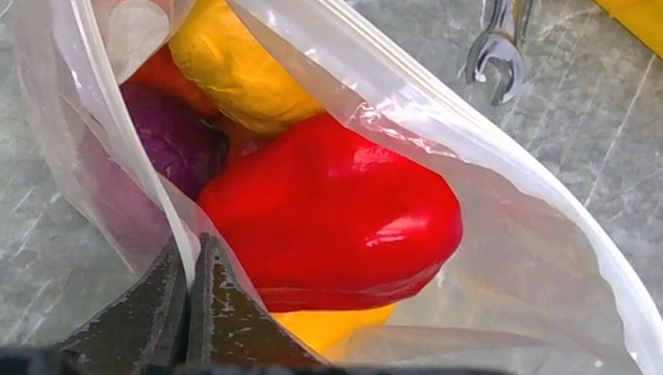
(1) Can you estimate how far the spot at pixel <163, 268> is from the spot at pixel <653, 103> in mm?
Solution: 545mm
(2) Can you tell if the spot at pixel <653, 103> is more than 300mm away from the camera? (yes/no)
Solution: yes
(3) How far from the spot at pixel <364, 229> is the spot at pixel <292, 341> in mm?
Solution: 108mm
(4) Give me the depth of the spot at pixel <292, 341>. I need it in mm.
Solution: 84mm
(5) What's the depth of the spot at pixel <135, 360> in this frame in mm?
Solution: 73mm
